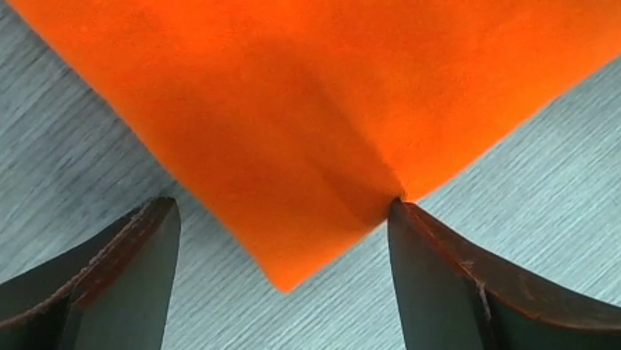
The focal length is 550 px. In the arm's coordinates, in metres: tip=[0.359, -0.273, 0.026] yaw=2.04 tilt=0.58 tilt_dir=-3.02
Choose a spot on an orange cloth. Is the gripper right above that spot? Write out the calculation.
Orange cloth: pixel (322, 2)
Going straight down, the gripper lands at: (280, 208)
Offset right in the picture ≈ 0.009 m
Offset up in the picture ≈ 0.055 m
Picture right, in the arm's axes = (cos(yaw), sin(yaw)) = (cos(2.04), sin(2.04)) = (-0.452, 0.892)
Picture up, in the arm's axes = (-sin(yaw), cos(yaw)) = (-0.892, -0.452)
Move = offset right * picture right + offset up * picture up = 0.009 * (-0.452, 0.892) + 0.055 * (-0.892, -0.452) = (-0.053, -0.017) m
Target = tip + move = (0.359, -0.273) + (-0.053, -0.017) = (0.306, -0.290) m
Distance to move = sqrt((-0.053)^2 + (-0.017)^2) = 0.056 m
Lined up (within 0.02 m)? 0.056 >= 0.02, so no
